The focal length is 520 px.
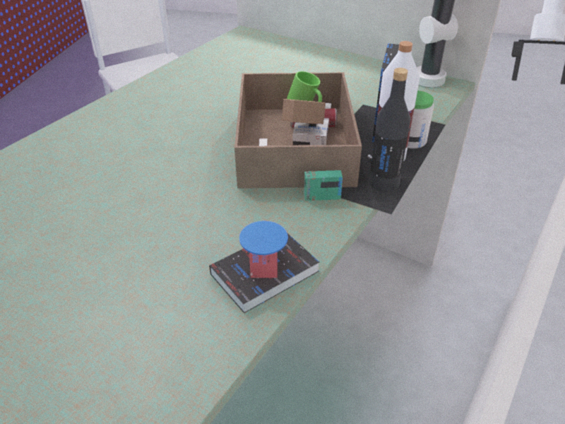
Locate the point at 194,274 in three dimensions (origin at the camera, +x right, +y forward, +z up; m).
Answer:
(-0.182, 1.084, -0.129)

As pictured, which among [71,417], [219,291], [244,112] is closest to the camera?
[71,417]

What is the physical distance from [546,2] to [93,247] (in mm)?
1218

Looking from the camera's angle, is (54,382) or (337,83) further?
(337,83)

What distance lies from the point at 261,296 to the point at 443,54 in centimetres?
110.5

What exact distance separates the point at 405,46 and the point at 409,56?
0.028m

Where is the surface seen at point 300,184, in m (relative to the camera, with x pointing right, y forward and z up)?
(0.045, 1.305, 0.068)

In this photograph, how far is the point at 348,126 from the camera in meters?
1.411

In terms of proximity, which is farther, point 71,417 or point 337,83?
point 337,83

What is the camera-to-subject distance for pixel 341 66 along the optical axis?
6.075 feet

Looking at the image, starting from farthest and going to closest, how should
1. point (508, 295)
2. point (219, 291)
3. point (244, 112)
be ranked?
point (508, 295), point (244, 112), point (219, 291)

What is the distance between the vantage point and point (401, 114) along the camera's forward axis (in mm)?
1171

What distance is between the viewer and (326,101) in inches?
62.79

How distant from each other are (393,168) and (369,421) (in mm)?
953

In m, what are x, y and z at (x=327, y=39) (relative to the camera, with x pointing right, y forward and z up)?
(0.169, 1.973, 0.650)

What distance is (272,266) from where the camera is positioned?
3.337 feet

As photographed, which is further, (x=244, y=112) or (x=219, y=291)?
(x=244, y=112)

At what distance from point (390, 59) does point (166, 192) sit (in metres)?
0.676

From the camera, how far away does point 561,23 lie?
1.262 m

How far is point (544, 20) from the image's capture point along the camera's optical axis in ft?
4.166

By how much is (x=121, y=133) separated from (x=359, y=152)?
2.312 feet

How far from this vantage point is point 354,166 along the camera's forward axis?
4.171ft

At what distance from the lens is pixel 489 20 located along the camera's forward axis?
63.87 inches
